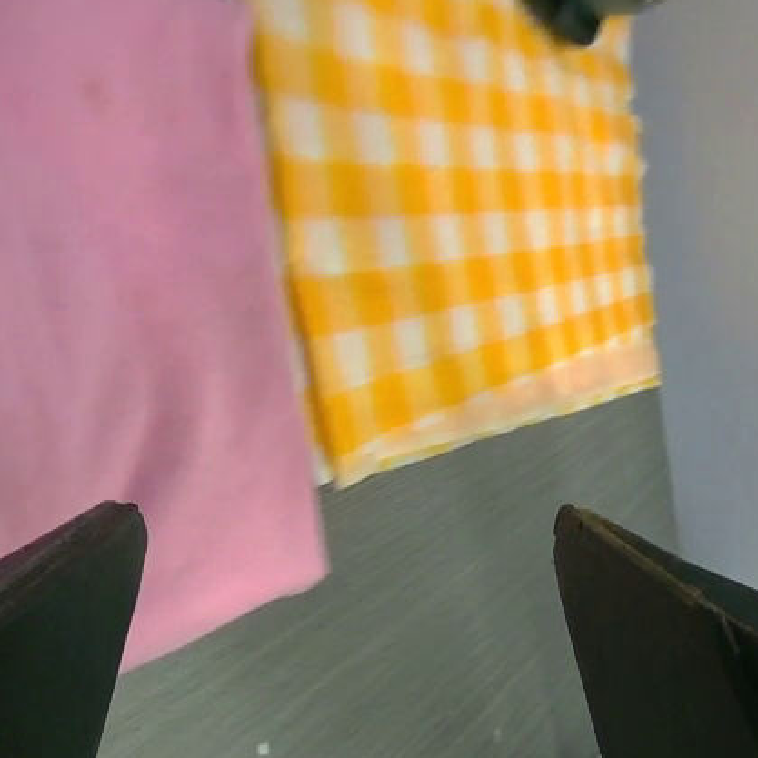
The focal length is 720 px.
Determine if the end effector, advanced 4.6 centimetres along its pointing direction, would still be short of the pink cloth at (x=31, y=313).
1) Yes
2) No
1)
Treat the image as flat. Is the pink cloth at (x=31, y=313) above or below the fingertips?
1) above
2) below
1)
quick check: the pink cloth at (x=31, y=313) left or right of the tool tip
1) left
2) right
1)
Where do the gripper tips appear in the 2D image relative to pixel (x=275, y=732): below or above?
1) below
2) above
2)
